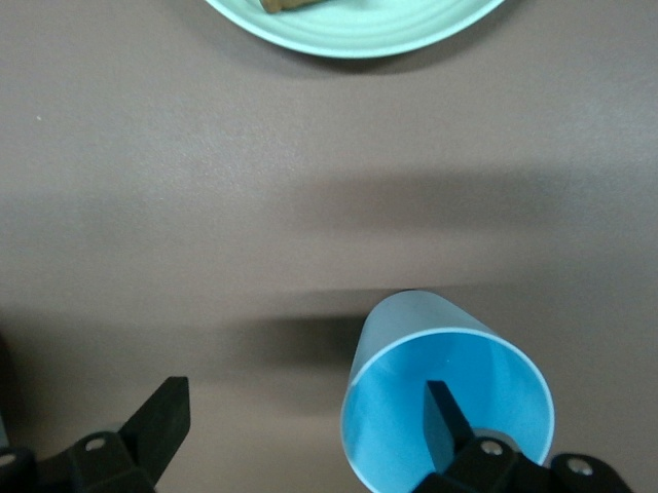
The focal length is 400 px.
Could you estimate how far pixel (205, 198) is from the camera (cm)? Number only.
21.5

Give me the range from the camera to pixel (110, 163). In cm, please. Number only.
21.3

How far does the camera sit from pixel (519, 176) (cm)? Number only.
20.6

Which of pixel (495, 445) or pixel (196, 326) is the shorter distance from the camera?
pixel (495, 445)

